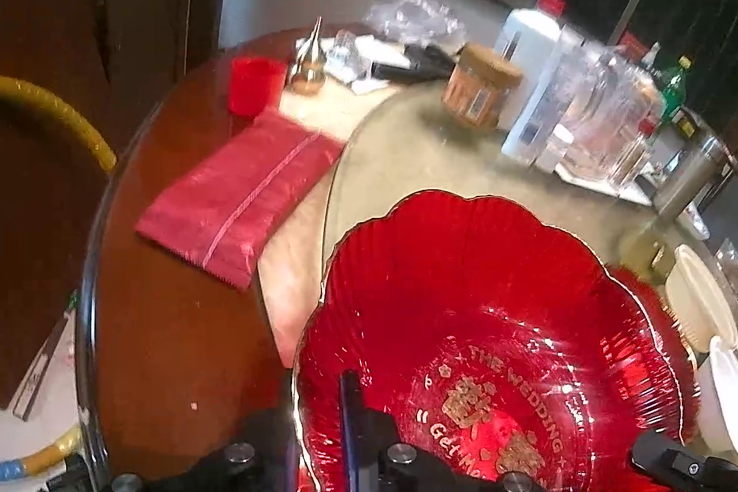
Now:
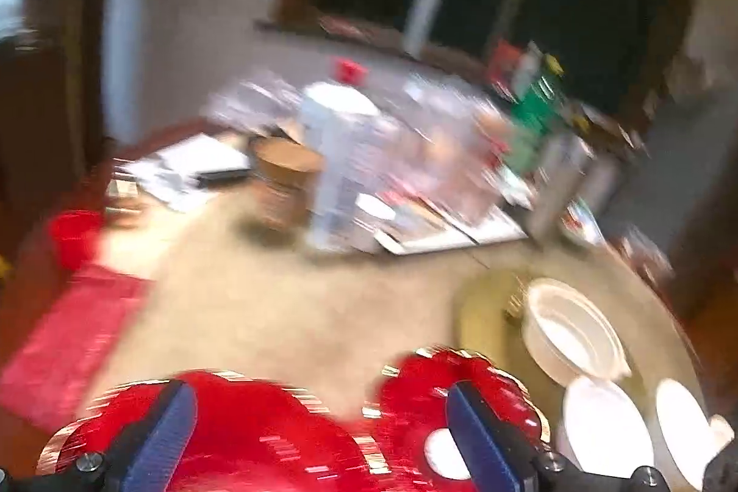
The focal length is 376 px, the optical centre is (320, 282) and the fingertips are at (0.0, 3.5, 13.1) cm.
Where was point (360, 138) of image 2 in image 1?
[568, 60]
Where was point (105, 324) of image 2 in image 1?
[298, 167]
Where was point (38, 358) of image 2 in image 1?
[211, 188]
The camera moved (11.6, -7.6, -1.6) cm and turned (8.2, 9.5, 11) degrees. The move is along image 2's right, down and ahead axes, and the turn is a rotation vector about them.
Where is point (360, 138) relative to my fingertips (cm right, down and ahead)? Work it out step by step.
In image 1: (568, 60)
Lens distortion: too large to triangulate
Depth by eye ≈ 33.1 cm
Right of the camera ≈ 3.7 cm
Down from the camera ≈ -13.4 cm
Offset = (right, down, depth) - fingertips = (3.7, -13.4, 33.1) - (0.0, 3.5, 13.1) = (3.7, -16.9, 20.0) cm
Would the fingertips close on that exact spot? no
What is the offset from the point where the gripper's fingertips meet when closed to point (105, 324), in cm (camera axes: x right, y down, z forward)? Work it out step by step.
In image 1: (298, 167)
Lens distortion: too large to triangulate
Depth by eye ≈ 29.3 cm
Right of the camera ≈ -19.0 cm
Down from the camera ≈ 3.7 cm
Offset = (right, down, depth) - fingertips = (-19.0, 3.7, 29.3) - (0.0, 3.5, 13.1) = (-19.0, 0.2, 16.2) cm
Would the fingertips close on that exact spot? no
